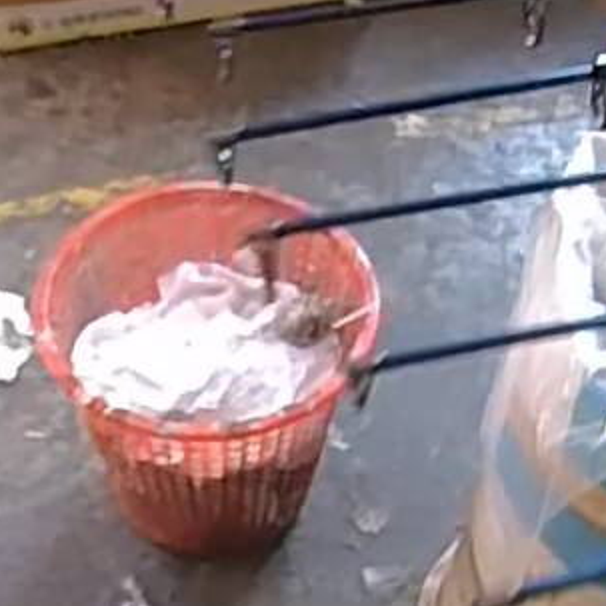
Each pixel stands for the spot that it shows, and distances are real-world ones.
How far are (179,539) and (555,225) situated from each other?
49.8 cm

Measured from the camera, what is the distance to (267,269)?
1147mm

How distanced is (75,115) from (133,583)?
67.8cm

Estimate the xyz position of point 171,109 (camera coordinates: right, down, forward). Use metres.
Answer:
(-0.170, -0.250, 1.610)

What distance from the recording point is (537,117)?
1598 mm

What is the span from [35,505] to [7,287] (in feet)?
0.95

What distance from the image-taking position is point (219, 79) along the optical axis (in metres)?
1.62

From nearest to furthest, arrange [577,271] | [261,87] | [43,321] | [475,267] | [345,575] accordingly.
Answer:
[577,271]
[43,321]
[345,575]
[475,267]
[261,87]

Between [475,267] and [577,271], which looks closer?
[577,271]

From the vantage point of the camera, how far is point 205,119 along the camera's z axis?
1573 millimetres

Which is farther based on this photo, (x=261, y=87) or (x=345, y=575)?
(x=261, y=87)

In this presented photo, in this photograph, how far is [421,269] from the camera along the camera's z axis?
1.42 metres

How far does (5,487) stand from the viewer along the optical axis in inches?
47.74

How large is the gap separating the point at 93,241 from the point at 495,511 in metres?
0.42

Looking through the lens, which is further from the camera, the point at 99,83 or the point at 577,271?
the point at 99,83

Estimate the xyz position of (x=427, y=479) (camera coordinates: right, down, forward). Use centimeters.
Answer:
(12.8, 18.1, 124.9)

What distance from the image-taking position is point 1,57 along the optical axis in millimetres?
1672

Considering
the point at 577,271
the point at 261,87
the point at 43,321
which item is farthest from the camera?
the point at 261,87

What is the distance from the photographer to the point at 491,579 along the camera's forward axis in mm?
998

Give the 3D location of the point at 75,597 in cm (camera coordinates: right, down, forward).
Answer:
(-20.8, 26.9, 112.0)

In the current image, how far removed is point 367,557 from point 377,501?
70 millimetres

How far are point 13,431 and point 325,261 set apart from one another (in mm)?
392

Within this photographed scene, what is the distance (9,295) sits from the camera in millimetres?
1363
